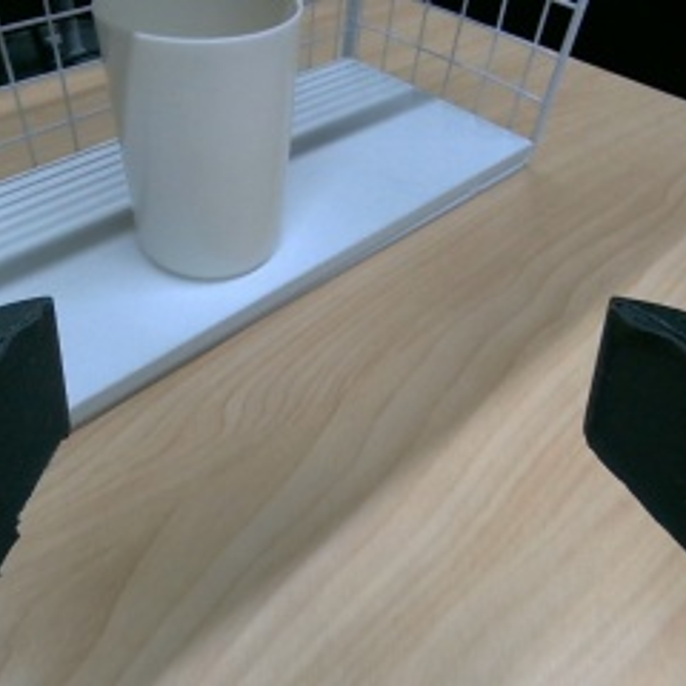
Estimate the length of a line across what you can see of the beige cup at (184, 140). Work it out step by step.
Real size ≈ 6.4 cm
Edge pixels: (118, 140), (290, 140)
Size in pixels = 290 - 118 = 172 px
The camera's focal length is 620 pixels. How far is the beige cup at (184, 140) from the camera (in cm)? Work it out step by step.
Distance from the camera = focal length · real size / size in pixels = 620 · 6.4 / 172 = 23.1 cm
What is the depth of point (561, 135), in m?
0.416
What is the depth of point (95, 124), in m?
0.386
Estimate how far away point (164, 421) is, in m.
0.240
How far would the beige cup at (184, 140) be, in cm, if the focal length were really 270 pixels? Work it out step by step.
Distance from the camera = focal length · real size / size in pixels = 270 · 6.4 / 172 = 10.0 cm
